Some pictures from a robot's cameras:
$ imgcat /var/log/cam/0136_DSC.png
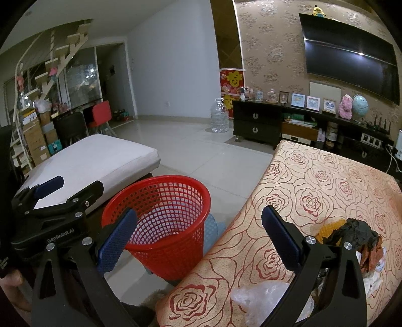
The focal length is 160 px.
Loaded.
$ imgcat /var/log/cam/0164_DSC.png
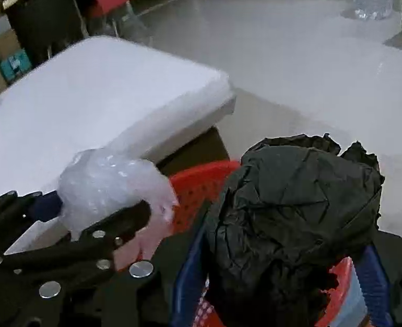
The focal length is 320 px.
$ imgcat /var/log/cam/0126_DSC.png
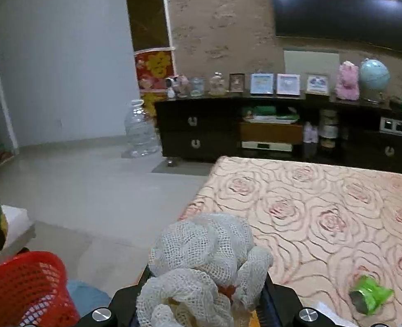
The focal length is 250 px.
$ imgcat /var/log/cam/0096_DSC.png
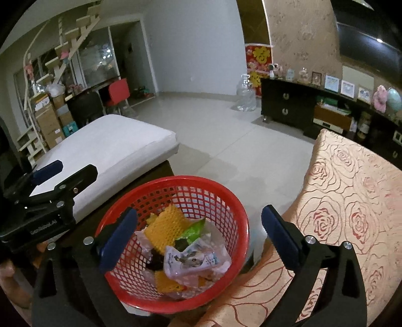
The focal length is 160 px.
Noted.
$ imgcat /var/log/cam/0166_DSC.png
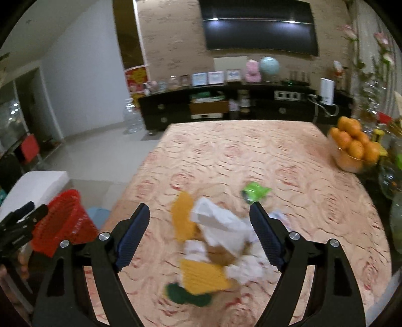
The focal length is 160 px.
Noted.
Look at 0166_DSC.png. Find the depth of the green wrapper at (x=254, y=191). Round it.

I'd say 1 ft.

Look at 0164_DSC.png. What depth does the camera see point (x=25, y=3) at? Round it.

Point (x=25, y=3) sits about 6 ft away.

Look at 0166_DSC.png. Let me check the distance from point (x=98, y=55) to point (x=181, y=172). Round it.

roughly 8 ft

